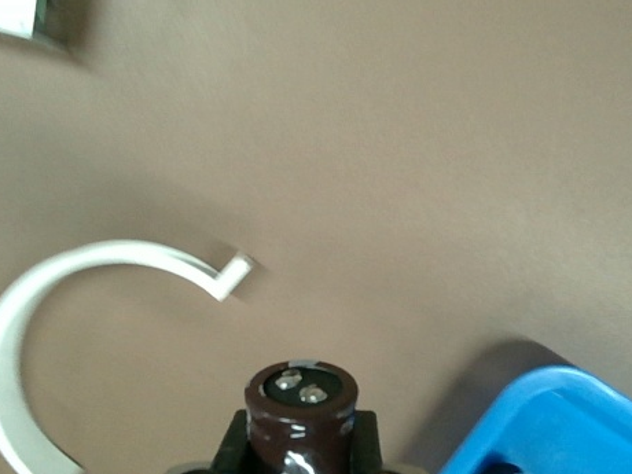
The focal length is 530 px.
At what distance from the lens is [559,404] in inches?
12.35

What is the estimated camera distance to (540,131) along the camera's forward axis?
0.295 m

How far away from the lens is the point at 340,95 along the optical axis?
0.966 feet

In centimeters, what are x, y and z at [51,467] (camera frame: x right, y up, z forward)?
(-15.6, -13.6, 31.3)

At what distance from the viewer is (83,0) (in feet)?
0.948

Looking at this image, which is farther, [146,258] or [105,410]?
[105,410]

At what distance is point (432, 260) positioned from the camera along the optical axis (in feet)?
1.004

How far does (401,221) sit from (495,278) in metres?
0.065

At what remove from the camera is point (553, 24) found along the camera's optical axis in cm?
28.7

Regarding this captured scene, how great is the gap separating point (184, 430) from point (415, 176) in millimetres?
206

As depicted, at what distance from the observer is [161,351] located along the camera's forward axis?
316 mm

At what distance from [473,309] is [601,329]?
0.259ft

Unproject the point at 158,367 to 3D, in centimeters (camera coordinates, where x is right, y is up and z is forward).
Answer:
(-9.3, -7.8, 31.7)

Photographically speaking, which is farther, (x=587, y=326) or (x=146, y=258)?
(x=587, y=326)

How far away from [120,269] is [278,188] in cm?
10.3

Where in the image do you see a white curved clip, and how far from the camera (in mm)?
(10,363), 311 mm

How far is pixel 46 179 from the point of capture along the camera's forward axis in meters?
0.303

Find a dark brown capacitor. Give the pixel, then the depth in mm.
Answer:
(298, 451), 131 mm
